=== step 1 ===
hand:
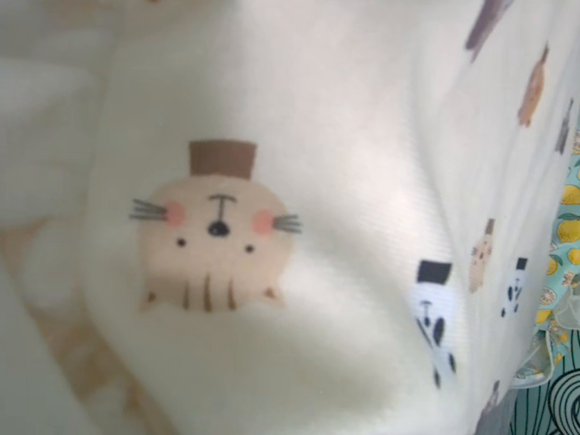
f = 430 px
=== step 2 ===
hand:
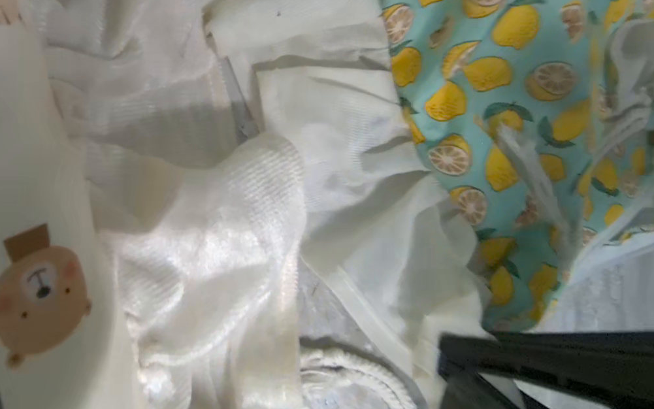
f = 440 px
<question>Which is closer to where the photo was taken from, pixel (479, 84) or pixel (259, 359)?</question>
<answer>The nearer one is pixel (259, 359).</answer>
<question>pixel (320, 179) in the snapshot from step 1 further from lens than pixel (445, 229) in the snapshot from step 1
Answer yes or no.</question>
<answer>No.</answer>
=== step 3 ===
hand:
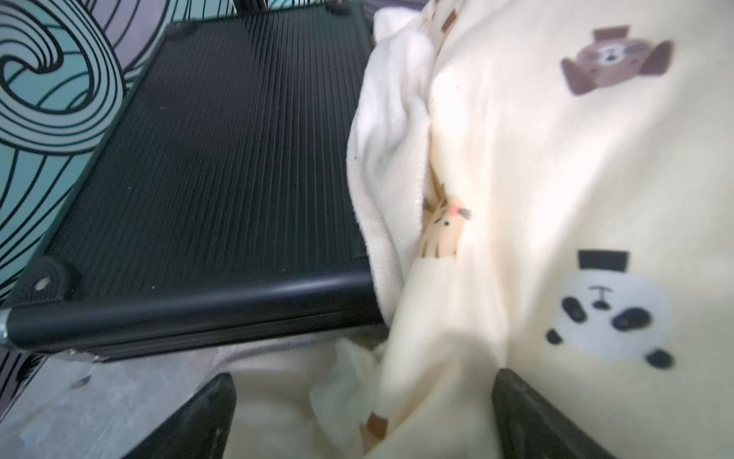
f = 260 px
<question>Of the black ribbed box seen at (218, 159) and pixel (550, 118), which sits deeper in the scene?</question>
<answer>That's the black ribbed box seen at (218, 159).</answer>
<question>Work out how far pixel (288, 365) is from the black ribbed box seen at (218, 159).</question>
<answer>That's roughly 12 cm.</answer>
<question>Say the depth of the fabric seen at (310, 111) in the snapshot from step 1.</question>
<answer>The fabric seen at (310, 111) in the snapshot from step 1 sits about 8 cm away.</answer>
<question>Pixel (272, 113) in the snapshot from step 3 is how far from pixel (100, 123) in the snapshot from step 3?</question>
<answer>Straight line: 17 cm.</answer>
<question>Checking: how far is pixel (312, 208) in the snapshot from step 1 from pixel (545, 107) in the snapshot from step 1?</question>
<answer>Around 15 cm, point to point.</answer>
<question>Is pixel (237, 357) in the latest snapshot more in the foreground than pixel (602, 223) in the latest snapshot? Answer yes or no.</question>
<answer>No.</answer>
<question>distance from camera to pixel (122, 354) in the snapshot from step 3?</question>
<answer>Somewhere near 14 cm.</answer>
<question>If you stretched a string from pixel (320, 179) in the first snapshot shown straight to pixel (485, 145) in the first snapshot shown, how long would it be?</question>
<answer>I get 8 cm.</answer>
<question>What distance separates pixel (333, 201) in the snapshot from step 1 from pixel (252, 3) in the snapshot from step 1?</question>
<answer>Just about 4 cm.</answer>
